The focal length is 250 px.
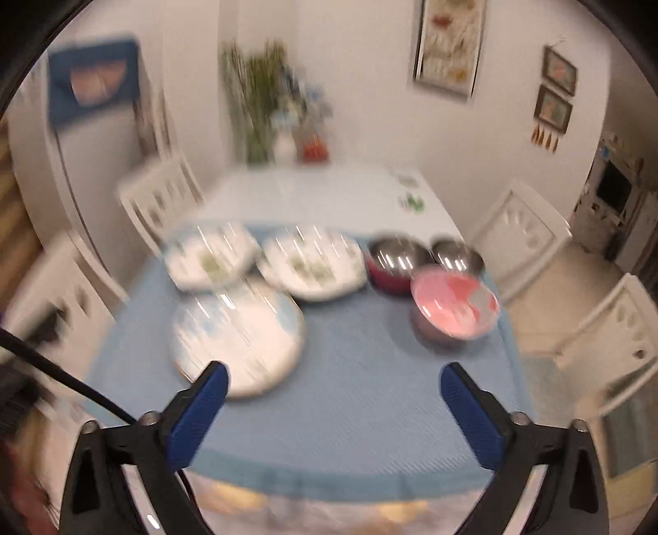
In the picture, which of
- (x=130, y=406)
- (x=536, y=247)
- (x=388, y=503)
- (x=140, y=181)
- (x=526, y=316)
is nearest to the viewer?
(x=388, y=503)

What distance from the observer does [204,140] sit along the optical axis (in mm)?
733

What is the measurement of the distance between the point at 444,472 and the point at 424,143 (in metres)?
1.108

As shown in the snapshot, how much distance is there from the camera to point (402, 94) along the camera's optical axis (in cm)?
74.5

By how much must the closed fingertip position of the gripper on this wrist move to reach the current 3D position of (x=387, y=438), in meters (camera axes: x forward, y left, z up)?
(0.143, -0.069, -0.146)

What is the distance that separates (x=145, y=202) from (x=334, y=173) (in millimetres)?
640

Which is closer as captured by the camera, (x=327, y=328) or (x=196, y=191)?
(x=327, y=328)

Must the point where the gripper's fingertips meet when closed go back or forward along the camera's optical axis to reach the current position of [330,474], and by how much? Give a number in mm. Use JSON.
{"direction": "forward", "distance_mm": 110}

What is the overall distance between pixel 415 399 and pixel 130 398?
41.3cm

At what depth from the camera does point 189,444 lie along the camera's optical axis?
66 mm

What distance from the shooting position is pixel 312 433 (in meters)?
0.273

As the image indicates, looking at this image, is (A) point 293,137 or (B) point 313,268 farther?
(A) point 293,137

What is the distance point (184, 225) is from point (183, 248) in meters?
0.135

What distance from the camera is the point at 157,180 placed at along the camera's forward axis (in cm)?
57.0

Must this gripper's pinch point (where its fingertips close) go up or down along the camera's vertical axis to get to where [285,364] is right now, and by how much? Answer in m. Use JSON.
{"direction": "down", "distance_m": 0.059}

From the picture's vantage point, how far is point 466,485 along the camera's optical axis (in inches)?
8.65

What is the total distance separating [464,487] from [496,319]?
0.246 metres

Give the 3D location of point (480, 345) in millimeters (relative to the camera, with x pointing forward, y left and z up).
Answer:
(373, -255, -92)

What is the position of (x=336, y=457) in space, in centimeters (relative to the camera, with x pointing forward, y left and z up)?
(25.4, -0.6, -19.5)

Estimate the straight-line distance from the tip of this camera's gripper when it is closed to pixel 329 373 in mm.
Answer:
216

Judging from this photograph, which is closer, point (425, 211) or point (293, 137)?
point (425, 211)

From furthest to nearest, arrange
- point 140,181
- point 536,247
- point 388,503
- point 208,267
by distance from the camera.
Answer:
point 536,247 > point 140,181 > point 208,267 > point 388,503

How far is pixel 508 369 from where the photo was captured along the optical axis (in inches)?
13.37

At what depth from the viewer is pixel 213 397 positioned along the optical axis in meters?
0.090

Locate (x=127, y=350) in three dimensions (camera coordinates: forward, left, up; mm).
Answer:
(308, 336, -96)

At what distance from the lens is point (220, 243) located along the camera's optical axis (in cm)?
49.4

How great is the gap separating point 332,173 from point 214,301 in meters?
0.659
